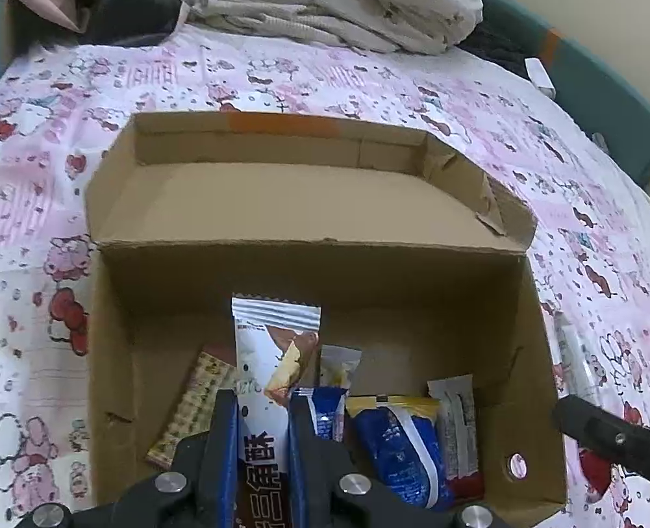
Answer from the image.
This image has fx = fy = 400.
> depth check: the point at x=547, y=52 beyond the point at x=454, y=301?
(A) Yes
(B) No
(A) Yes
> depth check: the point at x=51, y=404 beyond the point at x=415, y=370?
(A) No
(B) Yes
(A) No
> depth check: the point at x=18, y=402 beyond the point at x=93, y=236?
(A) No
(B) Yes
(B) Yes
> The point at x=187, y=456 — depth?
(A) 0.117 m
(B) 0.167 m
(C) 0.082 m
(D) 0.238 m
(C) 0.082 m
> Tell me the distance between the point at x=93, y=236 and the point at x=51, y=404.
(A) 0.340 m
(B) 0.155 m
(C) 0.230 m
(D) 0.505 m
(B) 0.155 m
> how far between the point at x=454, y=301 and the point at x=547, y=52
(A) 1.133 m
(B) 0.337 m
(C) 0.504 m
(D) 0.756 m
(A) 1.133 m
